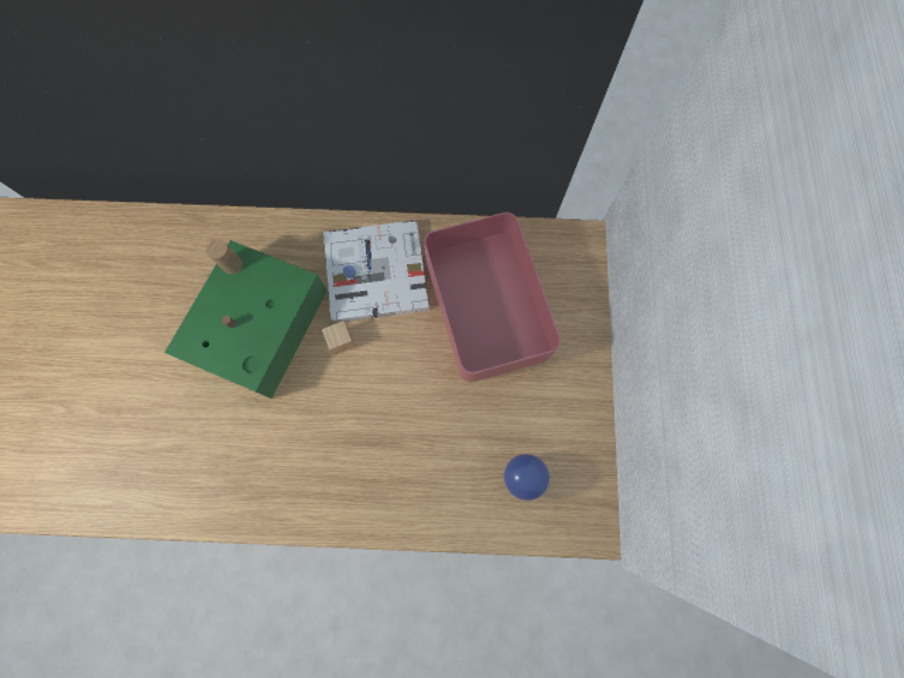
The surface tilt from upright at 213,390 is 90 deg.
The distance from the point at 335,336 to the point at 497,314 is 11 in.
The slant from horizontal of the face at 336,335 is 0 deg.
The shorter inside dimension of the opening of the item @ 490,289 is 6 in.
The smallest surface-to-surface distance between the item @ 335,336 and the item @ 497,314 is 6 in.
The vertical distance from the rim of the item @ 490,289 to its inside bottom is 3 in.
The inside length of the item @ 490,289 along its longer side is 9 in.
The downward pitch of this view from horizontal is 74 deg.
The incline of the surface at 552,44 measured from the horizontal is 90 deg.
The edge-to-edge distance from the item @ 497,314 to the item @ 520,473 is 5 in.
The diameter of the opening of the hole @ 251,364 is 1 in.
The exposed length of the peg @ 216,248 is 2 in.
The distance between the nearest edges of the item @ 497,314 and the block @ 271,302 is 7 in.
